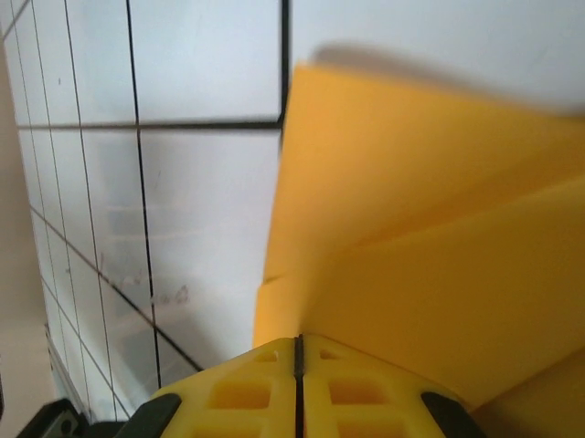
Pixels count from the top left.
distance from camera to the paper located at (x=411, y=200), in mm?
The camera is 65 mm from the paper located at (x=411, y=200).
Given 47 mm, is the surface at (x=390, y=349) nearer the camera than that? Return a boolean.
False
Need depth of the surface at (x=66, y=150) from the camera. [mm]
The depth is 275 mm.
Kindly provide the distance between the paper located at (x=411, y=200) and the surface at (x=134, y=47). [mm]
Roughly 143 mm.
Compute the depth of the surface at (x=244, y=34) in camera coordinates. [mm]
Approximately 98 mm.
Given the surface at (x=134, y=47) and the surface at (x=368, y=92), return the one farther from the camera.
the surface at (x=134, y=47)
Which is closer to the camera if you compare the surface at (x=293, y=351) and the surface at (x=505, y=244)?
The closer one is the surface at (x=505, y=244).
